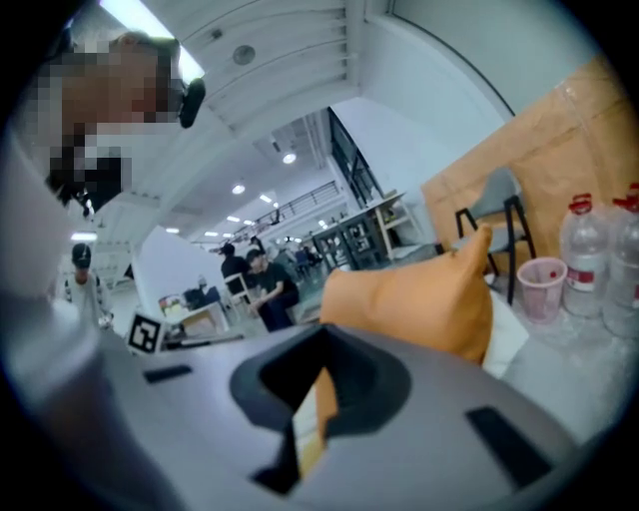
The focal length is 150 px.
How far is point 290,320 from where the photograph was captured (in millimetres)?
1545

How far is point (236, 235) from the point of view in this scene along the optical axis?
269.31 inches

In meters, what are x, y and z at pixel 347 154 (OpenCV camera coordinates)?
(0.876, -3.436, 4.804)

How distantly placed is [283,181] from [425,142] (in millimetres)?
6815

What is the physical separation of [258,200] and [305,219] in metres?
2.53

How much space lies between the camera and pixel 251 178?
6.52 meters

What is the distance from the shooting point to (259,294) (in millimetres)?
2318

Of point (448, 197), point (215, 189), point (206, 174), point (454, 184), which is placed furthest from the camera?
point (215, 189)

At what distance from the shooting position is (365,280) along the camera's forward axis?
11.21 inches

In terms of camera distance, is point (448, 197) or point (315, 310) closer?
point (448, 197)

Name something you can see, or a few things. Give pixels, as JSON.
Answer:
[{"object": "cushion", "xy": [418, 299]}]

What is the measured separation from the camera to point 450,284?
0.13 m

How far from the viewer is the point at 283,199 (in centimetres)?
703.4

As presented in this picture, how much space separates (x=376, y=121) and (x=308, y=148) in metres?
5.51

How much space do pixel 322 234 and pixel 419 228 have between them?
4.307ft

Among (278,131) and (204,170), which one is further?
(278,131)

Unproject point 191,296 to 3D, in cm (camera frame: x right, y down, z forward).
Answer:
(-367.8, 129.8, 330.1)

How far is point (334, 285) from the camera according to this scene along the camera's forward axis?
358 millimetres
